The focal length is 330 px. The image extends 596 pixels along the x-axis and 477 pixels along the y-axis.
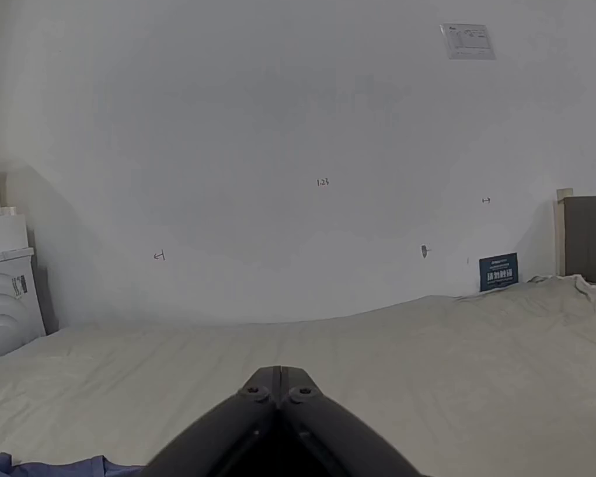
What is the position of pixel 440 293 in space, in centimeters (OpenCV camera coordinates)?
(52.6, 20.7, 114.5)

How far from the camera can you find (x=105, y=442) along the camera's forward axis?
1.474 ft

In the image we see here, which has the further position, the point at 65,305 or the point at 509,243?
the point at 65,305

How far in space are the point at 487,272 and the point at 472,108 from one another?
0.620 m

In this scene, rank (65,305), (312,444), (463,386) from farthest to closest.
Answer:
(65,305)
(463,386)
(312,444)

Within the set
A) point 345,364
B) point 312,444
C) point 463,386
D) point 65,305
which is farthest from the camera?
point 65,305

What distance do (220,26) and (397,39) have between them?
0.690m

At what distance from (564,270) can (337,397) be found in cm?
105.3

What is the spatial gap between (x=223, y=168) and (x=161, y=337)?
62.7 cm

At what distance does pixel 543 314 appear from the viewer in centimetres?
75.5

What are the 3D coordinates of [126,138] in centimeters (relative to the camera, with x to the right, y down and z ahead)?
(-67.9, -39.6, 116.2)

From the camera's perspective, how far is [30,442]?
1.318ft

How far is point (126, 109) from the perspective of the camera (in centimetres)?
115.1

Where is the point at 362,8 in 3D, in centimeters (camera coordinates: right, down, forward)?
(26.2, -88.4, 106.3)

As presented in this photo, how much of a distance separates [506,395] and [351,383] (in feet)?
1.009

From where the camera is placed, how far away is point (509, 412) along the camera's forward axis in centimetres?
43.4

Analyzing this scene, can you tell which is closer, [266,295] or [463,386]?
[463,386]

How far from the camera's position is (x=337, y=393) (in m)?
0.607

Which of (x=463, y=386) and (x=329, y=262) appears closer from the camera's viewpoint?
(x=463, y=386)

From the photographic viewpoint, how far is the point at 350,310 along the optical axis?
1.165 meters

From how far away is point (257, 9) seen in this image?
1.084m

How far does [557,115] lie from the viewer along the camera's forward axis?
1051 mm

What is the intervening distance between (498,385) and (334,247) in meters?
0.724
